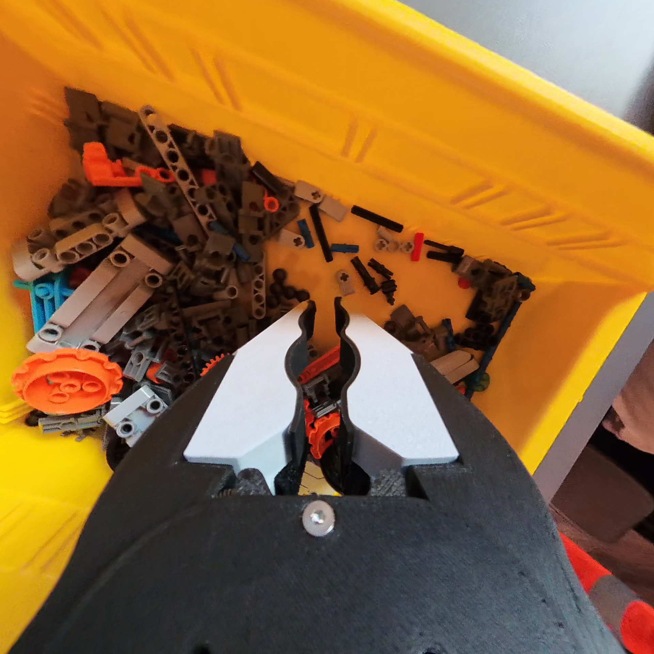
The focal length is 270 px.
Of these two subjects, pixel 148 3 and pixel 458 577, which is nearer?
pixel 458 577

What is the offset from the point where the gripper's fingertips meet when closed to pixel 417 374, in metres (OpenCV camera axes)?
(0.029, 0.029, -0.066)

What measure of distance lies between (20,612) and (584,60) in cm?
35.3

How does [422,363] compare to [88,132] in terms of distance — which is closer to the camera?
[422,363]

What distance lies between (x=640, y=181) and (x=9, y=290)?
0.785 ft

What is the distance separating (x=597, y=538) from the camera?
0.367 meters

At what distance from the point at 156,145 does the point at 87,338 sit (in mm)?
99

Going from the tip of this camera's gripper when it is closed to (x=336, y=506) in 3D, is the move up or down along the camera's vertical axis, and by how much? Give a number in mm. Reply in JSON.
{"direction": "down", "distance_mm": 48}

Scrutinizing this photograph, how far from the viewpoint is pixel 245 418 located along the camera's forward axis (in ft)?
0.240

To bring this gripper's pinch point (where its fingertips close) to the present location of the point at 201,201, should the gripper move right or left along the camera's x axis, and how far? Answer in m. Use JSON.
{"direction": "left", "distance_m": 0.058}

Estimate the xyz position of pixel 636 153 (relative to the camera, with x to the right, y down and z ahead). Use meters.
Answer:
(0.070, -0.039, 0.062)

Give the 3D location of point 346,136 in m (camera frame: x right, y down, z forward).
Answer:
(0.006, -0.064, 0.092)

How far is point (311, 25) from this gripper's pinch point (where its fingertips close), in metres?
0.107

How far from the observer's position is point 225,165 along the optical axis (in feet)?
0.416

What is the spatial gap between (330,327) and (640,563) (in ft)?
7.111

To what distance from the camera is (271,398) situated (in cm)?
7.9

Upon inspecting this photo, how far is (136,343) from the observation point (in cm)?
14.3

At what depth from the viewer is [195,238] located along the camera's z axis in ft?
0.458

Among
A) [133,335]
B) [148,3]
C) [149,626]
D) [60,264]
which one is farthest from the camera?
[133,335]

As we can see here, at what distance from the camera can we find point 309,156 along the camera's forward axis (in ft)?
0.376

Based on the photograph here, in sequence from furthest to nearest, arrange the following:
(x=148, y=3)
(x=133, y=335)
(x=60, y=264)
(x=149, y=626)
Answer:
(x=133, y=335) → (x=60, y=264) → (x=148, y=3) → (x=149, y=626)

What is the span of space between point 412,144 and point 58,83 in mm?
157

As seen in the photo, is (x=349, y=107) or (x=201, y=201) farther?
(x=201, y=201)

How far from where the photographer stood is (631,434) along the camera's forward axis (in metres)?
0.281

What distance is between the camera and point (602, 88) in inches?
5.85

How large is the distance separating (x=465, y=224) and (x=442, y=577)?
5.08 inches

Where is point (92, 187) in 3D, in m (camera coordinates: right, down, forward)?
(-0.105, -0.063, 0.123)
